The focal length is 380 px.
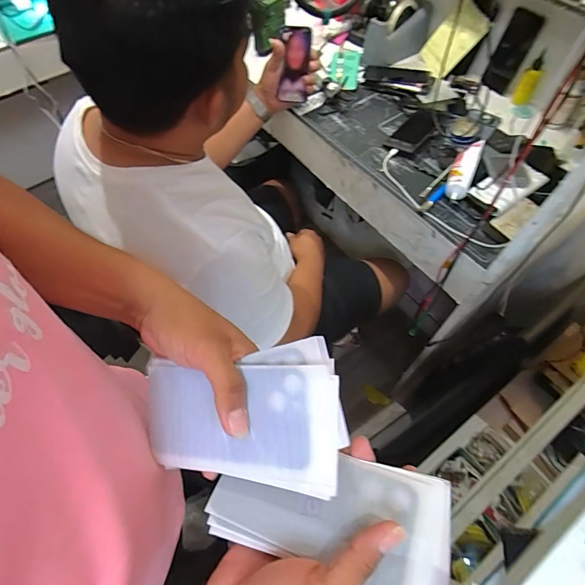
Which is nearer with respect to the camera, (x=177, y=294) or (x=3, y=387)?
(x=3, y=387)

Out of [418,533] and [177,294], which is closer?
[418,533]

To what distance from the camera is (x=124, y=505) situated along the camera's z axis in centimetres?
25.1

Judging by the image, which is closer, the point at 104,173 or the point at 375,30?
the point at 104,173

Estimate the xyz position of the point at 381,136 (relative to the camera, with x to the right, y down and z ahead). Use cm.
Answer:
(19.9, -34.9, 84.3)

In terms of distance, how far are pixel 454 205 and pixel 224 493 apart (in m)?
0.65

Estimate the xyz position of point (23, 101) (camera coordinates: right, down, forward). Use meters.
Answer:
(-0.806, -0.573, 1.132)

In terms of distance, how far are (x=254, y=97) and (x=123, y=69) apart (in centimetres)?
51.3

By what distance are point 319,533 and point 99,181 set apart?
19.22 inches

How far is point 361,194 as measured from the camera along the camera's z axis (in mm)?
835

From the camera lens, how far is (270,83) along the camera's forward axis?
84.3 centimetres

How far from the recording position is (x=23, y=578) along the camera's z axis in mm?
180

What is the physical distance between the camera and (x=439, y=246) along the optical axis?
71.6 centimetres

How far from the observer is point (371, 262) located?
976 millimetres

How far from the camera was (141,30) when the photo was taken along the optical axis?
1.153 feet

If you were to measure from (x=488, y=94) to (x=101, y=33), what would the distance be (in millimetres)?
857

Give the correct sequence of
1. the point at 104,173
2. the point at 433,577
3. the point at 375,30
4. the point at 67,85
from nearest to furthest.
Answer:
the point at 433,577, the point at 104,173, the point at 375,30, the point at 67,85

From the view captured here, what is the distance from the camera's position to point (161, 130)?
1.514 ft

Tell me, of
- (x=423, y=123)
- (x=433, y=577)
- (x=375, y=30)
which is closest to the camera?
(x=433, y=577)

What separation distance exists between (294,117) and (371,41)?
312 mm

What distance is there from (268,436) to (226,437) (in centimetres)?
3.7

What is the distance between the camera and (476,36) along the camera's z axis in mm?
856

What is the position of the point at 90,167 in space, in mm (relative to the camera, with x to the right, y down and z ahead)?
(-274, -169, 512)
